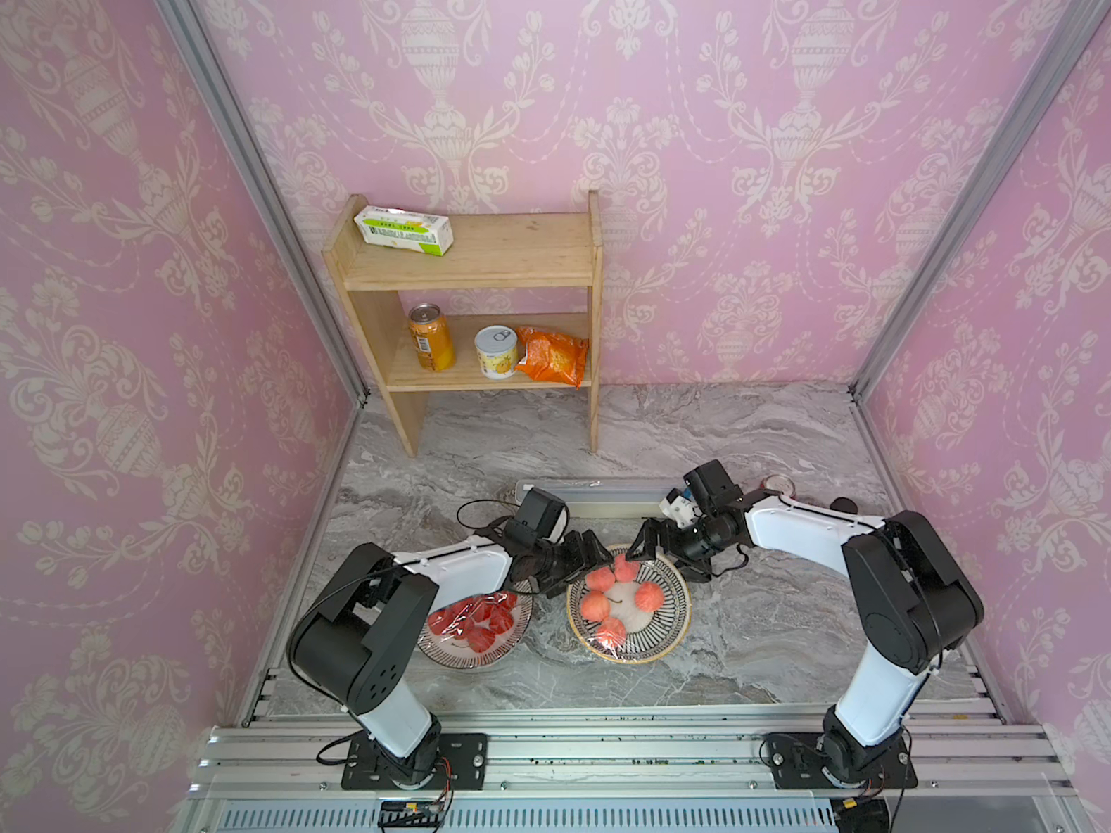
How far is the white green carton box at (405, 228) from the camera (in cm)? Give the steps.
Edges: (354, 218), (456, 238)
Real size ≈ 16.0 cm
Size in pixels = √((456 − 354)² + (238 − 218)²) = 104 px
Focal length ≈ 520 px
Distance from the camera = focal length × real size ÷ size in pixels = 520 × 16.0 ÷ 104 = 80.0 cm
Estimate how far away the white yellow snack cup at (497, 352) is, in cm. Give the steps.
Edges: (497, 324), (497, 379)
Real size ≈ 9.9 cm
Size in pixels = 379 − 324 = 55 px
Distance from the camera = focal length × real size ÷ size in pixels = 520 × 9.9 ÷ 55 = 93.6 cm
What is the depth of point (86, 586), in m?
0.59
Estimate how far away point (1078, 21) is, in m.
0.69
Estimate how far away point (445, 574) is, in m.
0.54
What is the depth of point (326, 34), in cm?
73.7
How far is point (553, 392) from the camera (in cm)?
121.8
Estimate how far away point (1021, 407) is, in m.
0.82
